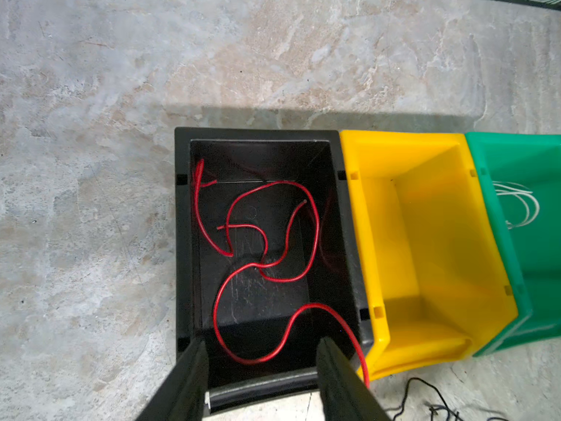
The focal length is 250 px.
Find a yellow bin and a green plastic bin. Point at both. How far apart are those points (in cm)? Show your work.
Yellow bin: at (437, 283), depth ≈ 23.3 cm
Green plastic bin: at (537, 265), depth ≈ 25.3 cm
Offset in the image plane ≈ 11.8 cm
Depth offset = 25.3 − 23.3 = 2.0 cm
Straight-line distance = √(offset in the image plane² + depth offset²) = √(11.8² + 2.0²) = 12.0 cm
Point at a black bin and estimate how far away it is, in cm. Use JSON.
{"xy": [250, 157], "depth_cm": 19.8}
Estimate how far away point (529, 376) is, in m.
0.26
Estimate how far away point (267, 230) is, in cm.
23.8
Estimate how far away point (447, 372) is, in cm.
24.5
